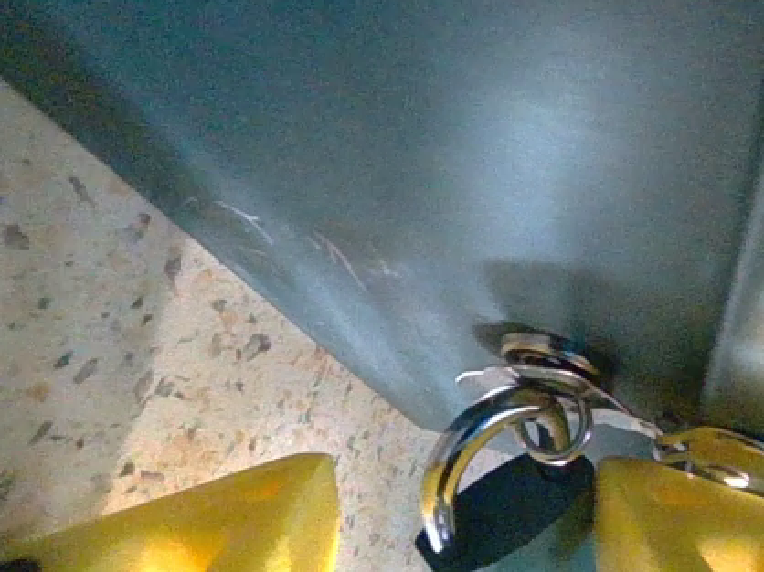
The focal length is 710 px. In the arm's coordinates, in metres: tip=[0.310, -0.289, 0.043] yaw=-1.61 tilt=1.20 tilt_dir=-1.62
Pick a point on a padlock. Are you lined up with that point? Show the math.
Padlock: pixel (503, 543)
Spot straight below the gripper: (462, 492)
Gap right in the image ≈ -0.004 m
Gap up in the image ≈ -0.002 m
Image right, in the arm's axes = (cos(yaw), sin(yaw)) = (cos(-1.61), sin(-1.61)) = (-0.039, -0.999)
Image up, in the arm's axes = (-sin(yaw), cos(yaw)) = (0.999, -0.039)
Move = gap right × image right + gap up × image up = -0.004 × (-0.039, -0.999) + (-0.002) × (0.999, -0.039) = (-0.002, 0.004) m
Goal = tip + move = (0.310, -0.289) + (-0.002, 0.004) = (0.308, -0.285) m
Distance to move = √((-0.002)² + 0.004²) = 0.004 m
Lined up (within 0.02 m)? 0.004 < 0.02, so yes
